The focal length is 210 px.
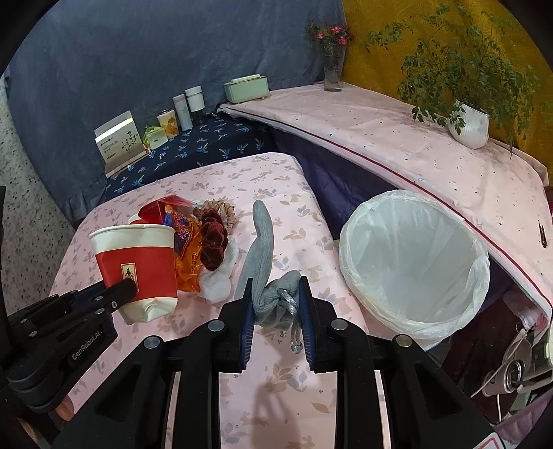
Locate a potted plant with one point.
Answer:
[470, 124]

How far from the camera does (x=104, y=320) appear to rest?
82 millimetres

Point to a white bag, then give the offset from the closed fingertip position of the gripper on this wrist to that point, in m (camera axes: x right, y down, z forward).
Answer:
(414, 262), offset (0.297, 0.029, 0.266)

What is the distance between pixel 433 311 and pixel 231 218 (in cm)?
41.5

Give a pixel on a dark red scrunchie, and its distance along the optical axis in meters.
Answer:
[214,247], 0.262 meters

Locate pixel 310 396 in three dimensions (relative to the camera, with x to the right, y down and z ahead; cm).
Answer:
(3.4, 16.8, 17.0)

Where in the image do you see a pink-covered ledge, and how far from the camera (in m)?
(397, 137), 0.467 m

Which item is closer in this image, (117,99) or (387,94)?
(117,99)

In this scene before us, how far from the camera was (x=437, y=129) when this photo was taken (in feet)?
1.719

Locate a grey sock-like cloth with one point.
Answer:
(264, 249)

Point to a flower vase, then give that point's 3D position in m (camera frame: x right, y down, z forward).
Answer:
(333,69), at (0.296, -0.864, 0.868)

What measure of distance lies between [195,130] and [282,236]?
83.8 cm

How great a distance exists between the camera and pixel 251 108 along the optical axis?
74.1cm

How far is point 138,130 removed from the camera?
78.9 cm

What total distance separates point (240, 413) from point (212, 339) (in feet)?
0.577

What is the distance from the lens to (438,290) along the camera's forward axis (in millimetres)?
331

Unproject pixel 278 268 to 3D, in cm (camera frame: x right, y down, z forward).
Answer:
(0.0, 4.9, 28.5)

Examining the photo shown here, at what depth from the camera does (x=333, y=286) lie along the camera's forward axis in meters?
0.252

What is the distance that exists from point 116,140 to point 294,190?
35.69 inches

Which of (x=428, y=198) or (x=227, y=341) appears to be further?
(x=428, y=198)

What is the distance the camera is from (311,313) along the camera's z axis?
3.41 inches

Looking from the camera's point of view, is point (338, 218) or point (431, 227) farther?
point (338, 218)

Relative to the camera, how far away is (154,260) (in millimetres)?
172
